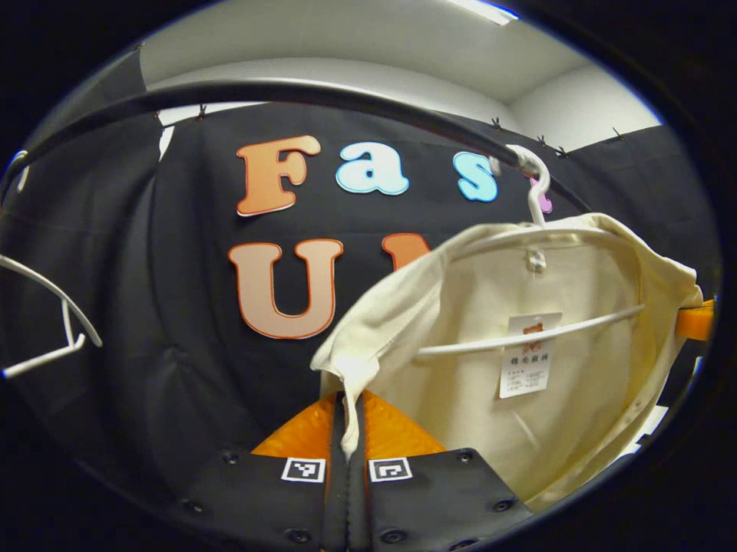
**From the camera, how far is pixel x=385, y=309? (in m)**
Estimated at 0.149 meters.

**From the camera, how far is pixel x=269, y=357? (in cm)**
Around 58.5 centimeters.

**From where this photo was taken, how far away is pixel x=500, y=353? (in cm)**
The depth is 17.8 centimeters.

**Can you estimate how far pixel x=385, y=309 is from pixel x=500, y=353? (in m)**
Approximately 0.119 meters.

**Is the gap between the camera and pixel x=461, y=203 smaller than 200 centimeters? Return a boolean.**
True

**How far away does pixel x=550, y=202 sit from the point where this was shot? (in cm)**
Maybe 77.1 centimeters.

